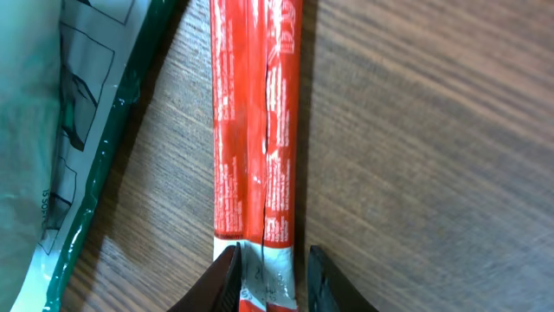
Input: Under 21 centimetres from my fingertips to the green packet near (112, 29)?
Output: Yes
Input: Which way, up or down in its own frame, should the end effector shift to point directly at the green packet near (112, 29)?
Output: Up
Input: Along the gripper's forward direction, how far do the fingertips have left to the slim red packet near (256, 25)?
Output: 2.4 centimetres
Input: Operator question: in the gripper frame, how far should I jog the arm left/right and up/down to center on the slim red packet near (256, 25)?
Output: Left by 0.5 centimetres, up by 7.2 centimetres
